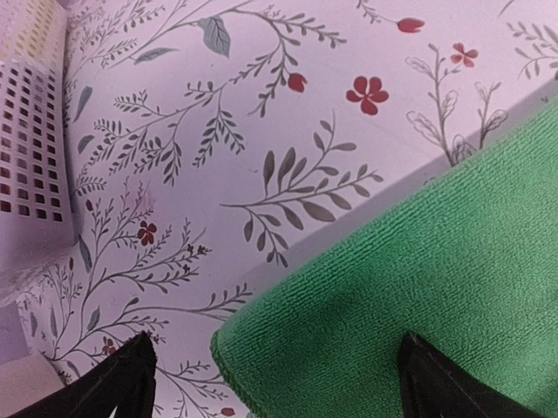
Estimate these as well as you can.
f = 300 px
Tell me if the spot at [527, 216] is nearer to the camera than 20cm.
yes
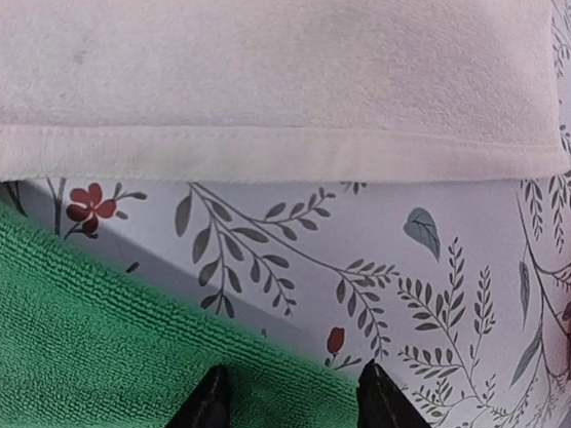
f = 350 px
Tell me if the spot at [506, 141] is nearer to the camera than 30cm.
yes
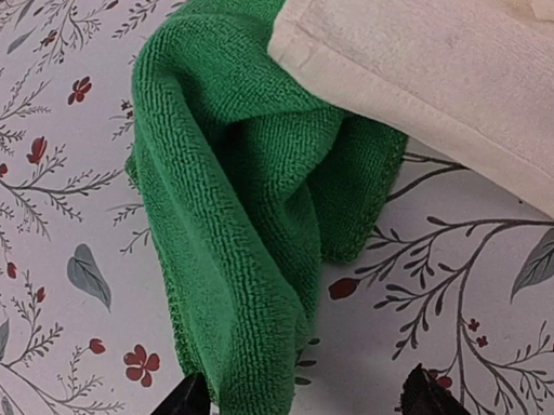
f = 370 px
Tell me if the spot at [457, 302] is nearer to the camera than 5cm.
no
